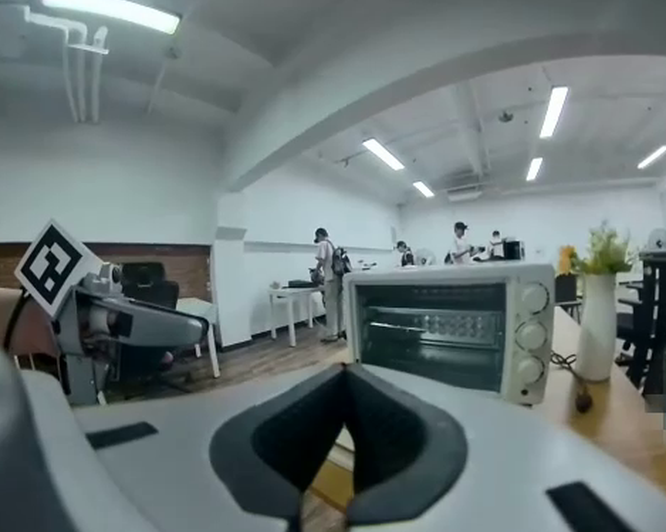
i need the depth for pixel (233, 311)

Looks like 2.77m.

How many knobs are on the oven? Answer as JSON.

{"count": 3}

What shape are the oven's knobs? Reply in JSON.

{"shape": "round"}

How far is the toaster oven at pixel (453, 328) from where the picture was taken?

Depth: 0.38m.

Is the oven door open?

No, it's closed.

Tell me how far it is between pixel (429, 356) and the toaster oven at pixel (453, 328).

approx 0.09m

